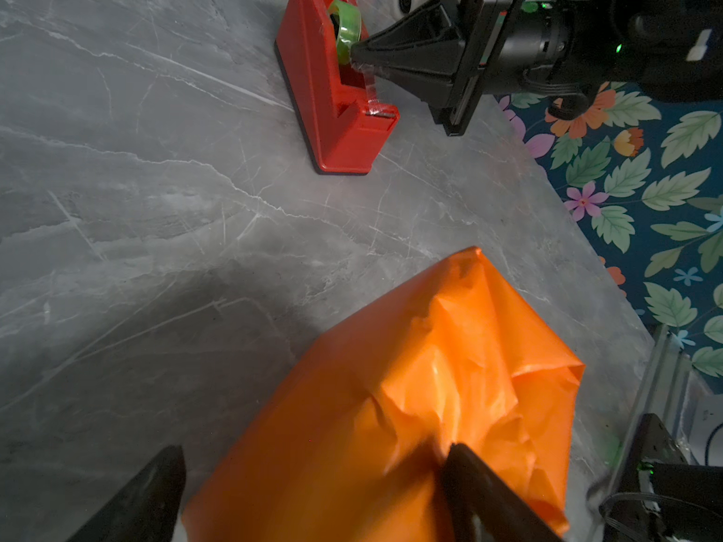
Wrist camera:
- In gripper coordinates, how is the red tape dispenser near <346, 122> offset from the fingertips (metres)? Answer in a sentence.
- Expressed in the hand's own frame, the displacement to the red tape dispenser near <346, 122> is 0.020 m right, 0.081 m up and 0.210 m forward.
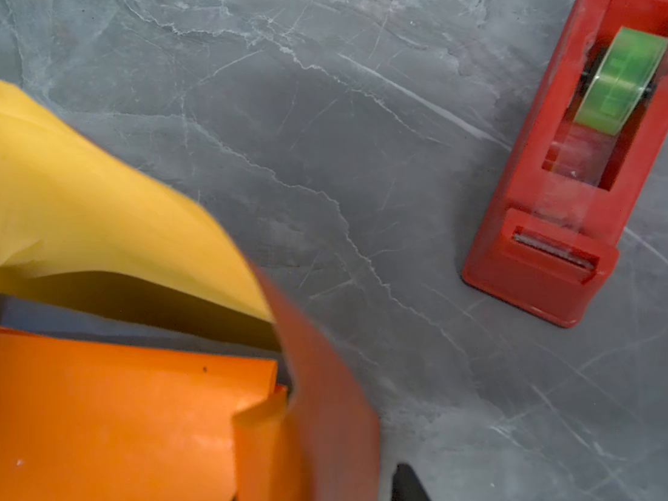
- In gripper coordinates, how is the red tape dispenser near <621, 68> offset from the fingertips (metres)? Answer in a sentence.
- Expressed in the hand's own frame, the displacement to the red tape dispenser near <621, 68> is 0.127 m right, 0.077 m up and 0.126 m forward.
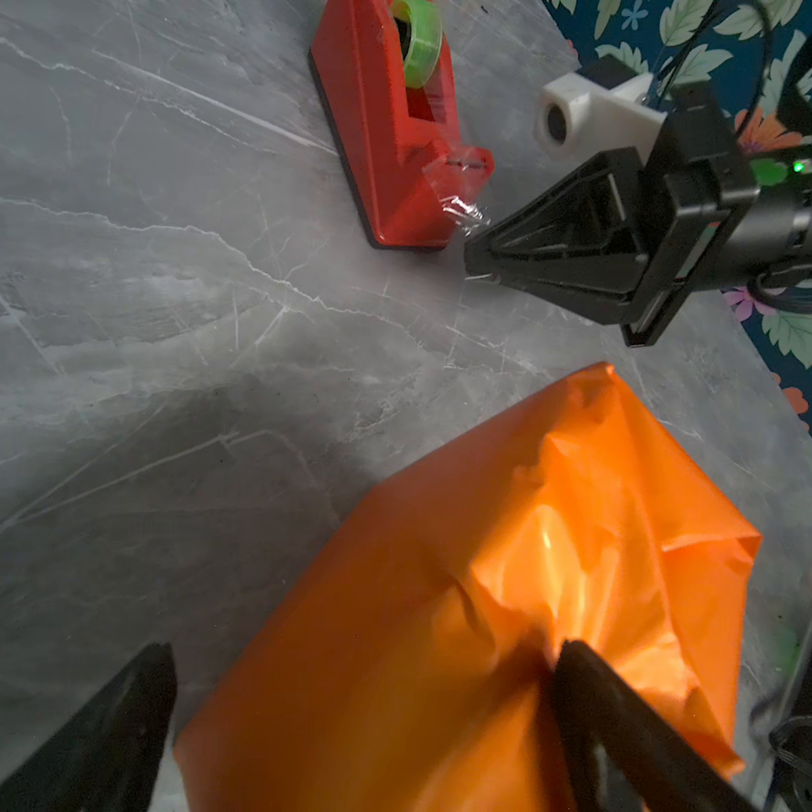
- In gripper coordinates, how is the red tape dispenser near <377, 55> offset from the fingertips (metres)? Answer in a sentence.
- Expressed in the hand's own frame, the displacement to the red tape dispenser near <377, 55> is 0.003 m right, 0.137 m up and 0.242 m forward.
